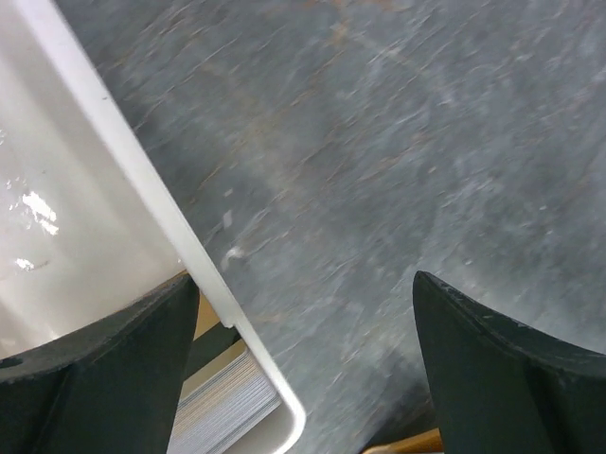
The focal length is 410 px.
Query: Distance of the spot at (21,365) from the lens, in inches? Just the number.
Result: 2.7
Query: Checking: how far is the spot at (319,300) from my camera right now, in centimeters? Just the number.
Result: 23.0
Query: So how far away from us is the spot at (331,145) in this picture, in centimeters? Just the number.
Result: 20.5
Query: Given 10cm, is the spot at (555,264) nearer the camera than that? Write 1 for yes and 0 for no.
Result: 0
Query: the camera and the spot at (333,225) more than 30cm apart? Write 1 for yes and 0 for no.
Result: 0
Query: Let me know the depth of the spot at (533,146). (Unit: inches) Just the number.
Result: 10.4
